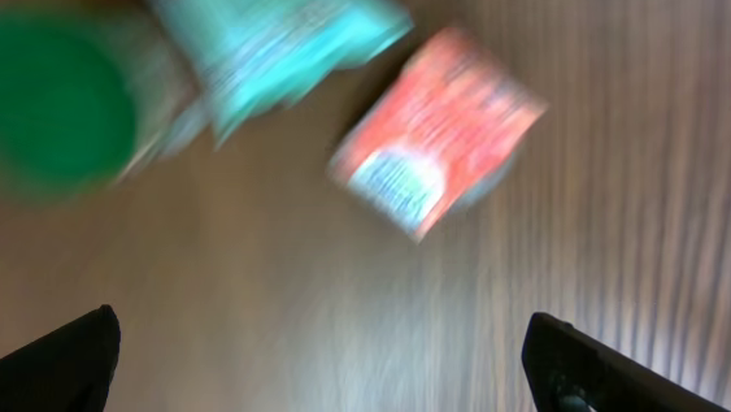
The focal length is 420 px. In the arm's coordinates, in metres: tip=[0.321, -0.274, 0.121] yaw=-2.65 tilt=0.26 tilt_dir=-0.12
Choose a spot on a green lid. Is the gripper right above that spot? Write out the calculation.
Green lid: pixel (43, 99)
Going straight down, the gripper lands at: (369, 192)
Error right in the picture ≈ -0.112 m
Error up in the picture ≈ 0.044 m
Picture right, in the arm's axes = (cos(yaw), sin(yaw)) = (cos(-2.65), sin(-2.65)) = (-0.882, -0.472)
Picture up, in the arm's axes = (-sin(yaw), cos(yaw)) = (0.472, -0.882)
Move = error right × picture right + error up × picture up = -0.112 × (-0.882, -0.472) + 0.044 × (0.472, -0.882) = (0.120, 0.014) m
Goal = tip + move = (0.321, -0.274) + (0.120, 0.014) = (0.441, -0.260) m
Length of the move = √(0.120² + 0.014²) = 0.121 m
Lined up (within 0.02 m)? 0.121 ≥ 0.02, so no
